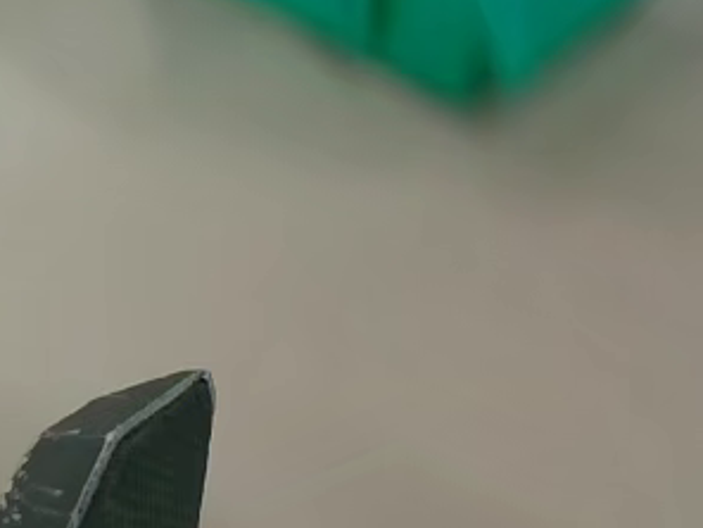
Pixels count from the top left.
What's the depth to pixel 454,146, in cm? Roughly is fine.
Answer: 24 centimeters.
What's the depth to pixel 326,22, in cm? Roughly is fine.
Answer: 27 centimeters.
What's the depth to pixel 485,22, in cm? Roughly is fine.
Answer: 23 centimeters.
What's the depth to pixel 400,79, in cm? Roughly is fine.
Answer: 26 centimeters.
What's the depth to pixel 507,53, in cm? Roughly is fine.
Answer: 24 centimeters.
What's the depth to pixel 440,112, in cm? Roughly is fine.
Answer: 25 centimeters.
